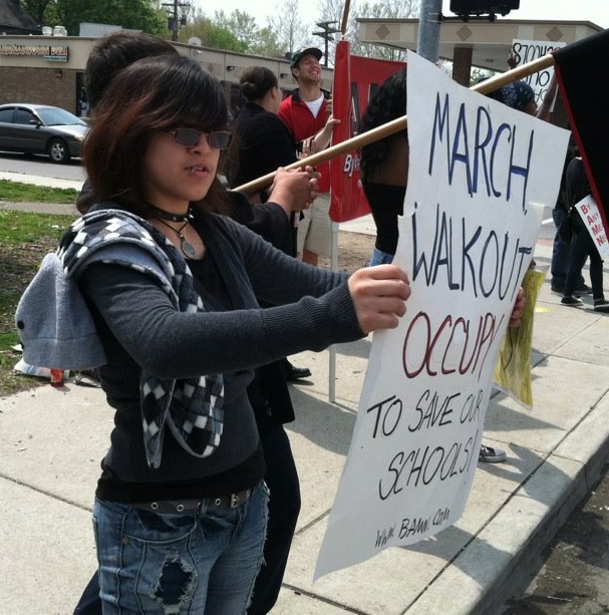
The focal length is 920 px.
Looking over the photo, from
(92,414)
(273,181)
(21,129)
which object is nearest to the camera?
(273,181)

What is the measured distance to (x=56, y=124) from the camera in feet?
76.7

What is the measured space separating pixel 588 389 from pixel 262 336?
4890mm

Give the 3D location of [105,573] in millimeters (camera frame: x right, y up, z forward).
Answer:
(-388, -519, 1791)

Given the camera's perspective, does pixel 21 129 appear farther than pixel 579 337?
Yes

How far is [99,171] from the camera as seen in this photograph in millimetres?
1771

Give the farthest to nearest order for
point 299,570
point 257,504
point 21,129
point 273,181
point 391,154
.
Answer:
point 21,129 > point 391,154 > point 299,570 > point 273,181 > point 257,504

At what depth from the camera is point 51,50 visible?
37.6 metres

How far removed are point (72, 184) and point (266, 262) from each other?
1621 cm

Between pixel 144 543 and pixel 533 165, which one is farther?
pixel 533 165

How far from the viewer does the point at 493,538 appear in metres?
3.72

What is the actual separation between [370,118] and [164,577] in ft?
8.80

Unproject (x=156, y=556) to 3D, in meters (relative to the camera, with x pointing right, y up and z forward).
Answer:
(-0.28, -0.48, 1.76)

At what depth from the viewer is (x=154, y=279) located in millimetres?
1582

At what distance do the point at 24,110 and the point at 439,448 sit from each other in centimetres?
2349

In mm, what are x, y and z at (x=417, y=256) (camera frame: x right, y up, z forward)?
(225, 101, 1818)

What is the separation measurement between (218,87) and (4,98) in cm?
4078

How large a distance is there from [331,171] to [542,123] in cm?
275

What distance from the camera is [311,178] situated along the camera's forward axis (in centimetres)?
270

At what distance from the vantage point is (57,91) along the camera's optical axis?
3806 cm

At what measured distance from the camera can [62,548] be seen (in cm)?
332

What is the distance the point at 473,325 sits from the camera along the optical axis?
7.09ft

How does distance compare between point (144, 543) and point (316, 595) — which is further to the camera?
point (316, 595)
